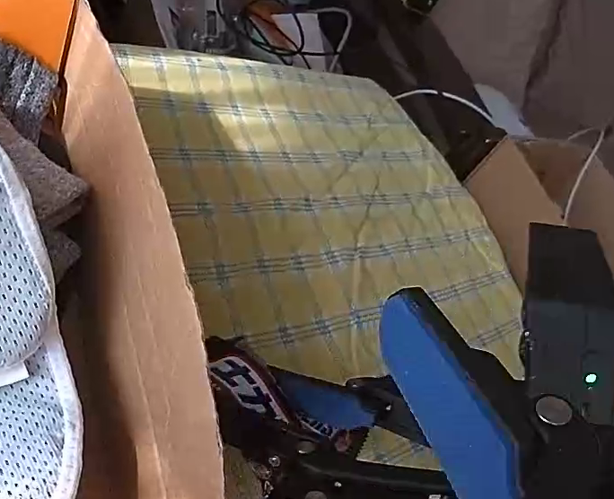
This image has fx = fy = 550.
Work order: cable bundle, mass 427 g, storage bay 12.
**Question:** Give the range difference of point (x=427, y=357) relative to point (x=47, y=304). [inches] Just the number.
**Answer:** -3.6

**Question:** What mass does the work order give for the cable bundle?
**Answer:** The work order gives a mass of 427 g for the cable bundle.

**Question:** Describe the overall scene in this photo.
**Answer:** A surface covered in yellow cloth with a blue checked pattern sits among cardboard boxes and loose cables. A box on the left holds grey and white fabric items, and a black gripper with blue pads reaches in from the lower right. A dark packet with white and red markings is near the gripper's jaws.

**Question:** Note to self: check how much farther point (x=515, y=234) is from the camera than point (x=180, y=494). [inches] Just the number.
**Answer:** 13.5

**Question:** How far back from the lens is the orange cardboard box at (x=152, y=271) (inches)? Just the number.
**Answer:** 8.3

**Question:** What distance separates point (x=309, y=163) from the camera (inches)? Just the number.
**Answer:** 17.0

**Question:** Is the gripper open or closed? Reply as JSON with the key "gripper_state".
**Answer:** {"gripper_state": "open"}

